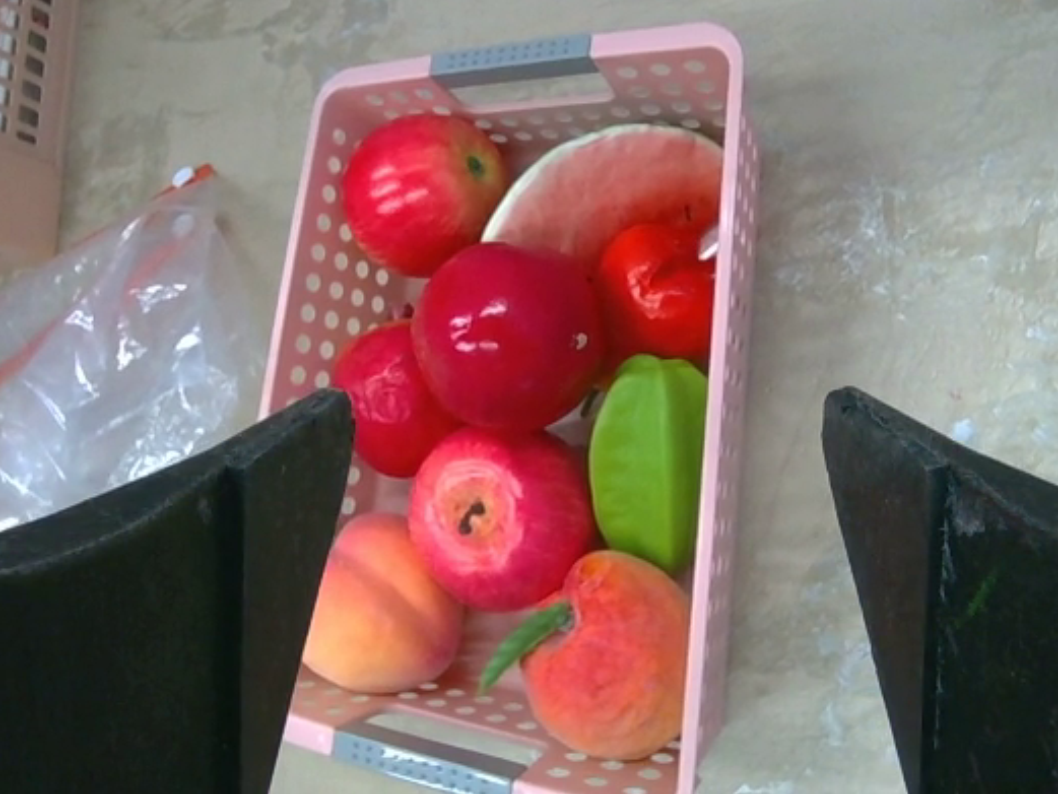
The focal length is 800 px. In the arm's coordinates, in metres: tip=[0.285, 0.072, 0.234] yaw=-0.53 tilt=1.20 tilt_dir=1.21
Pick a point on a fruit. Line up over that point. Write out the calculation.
Fruit: pixel (500, 508)
Spot straight below the gripper: (795, 480)
Error right in the image ≈ -0.102 m
Error up in the image ≈ -0.012 m
Image right, in the arm's axes = (cos(yaw), sin(yaw)) = (cos(-0.53), sin(-0.53)) = (0.863, -0.506)
Image up, in the arm's axes = (-sin(yaw), cos(yaw)) = (0.506, 0.863)
Move = error right × image right + error up × image up = -0.102 × (0.863, -0.506) + (-0.012) × (0.506, 0.863) = (-0.094, 0.041) m
New position = tip + move = (0.285, 0.072) + (-0.094, 0.041) = (0.191, 0.113) m
Length of the move = √((-0.094)² + 0.041²) = 0.103 m
Already lined up (within 0.02 m)? 0.103 ≥ 0.02, so no
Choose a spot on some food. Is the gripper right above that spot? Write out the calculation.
Food: pixel (427, 173)
Spot straight below the gripper: (795, 480)
Error right in the image ≈ -0.137 m
Error up in the image ≈ 0.132 m
Image right, in the arm's axes = (cos(yaw), sin(yaw)) = (cos(-0.53), sin(-0.53)) = (0.863, -0.506)
Image up, in the arm's axes = (-sin(yaw), cos(yaw)) = (0.506, 0.863)
Move = error right × image right + error up × image up = -0.137 × (0.863, -0.506) + 0.132 × (0.506, 0.863) = (-0.051, 0.183) m
New position = tip + move = (0.285, 0.072) + (-0.051, 0.183) = (0.234, 0.255) m
Length of the move = √((-0.051)² + 0.183²) = 0.190 m
Lined up (within 0.02 m)? 0.190 ≥ 0.02, so no
